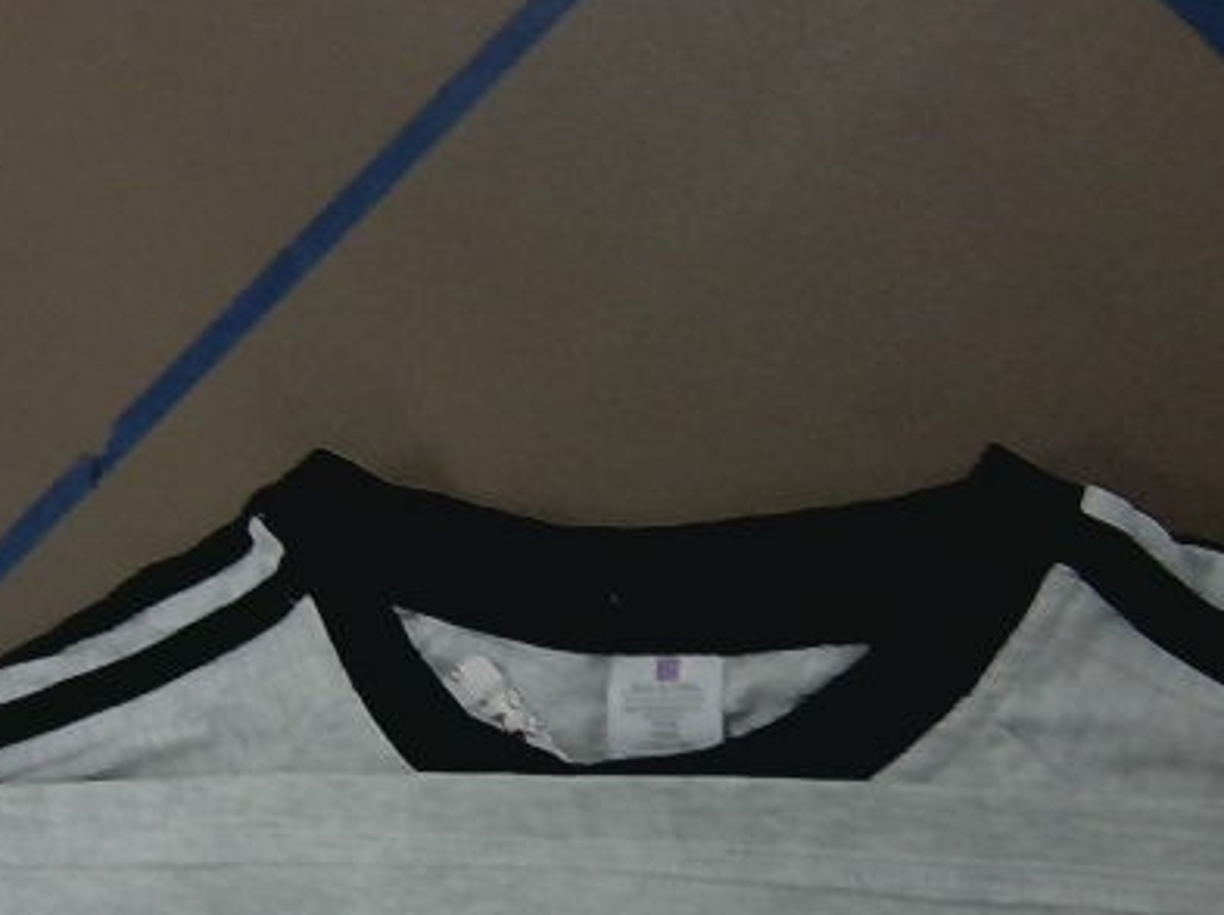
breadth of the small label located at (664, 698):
1.0 inches
